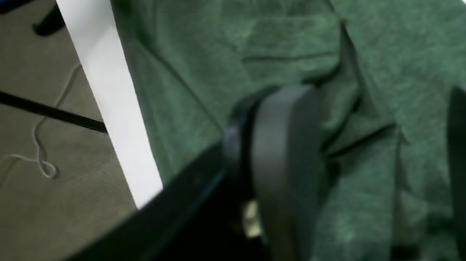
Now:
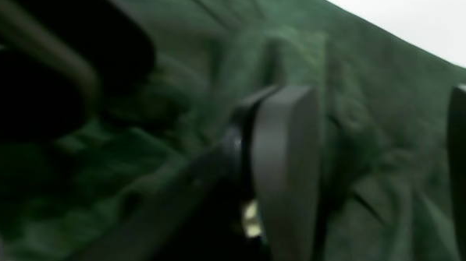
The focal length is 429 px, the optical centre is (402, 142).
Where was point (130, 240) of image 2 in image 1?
on the gripper
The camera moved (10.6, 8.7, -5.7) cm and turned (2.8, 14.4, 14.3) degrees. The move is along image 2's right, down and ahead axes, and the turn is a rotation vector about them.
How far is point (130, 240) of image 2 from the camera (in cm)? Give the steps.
Match in image 1: it moves with the camera, so can't triangulate
Estimated depth ≈ 6.5 cm
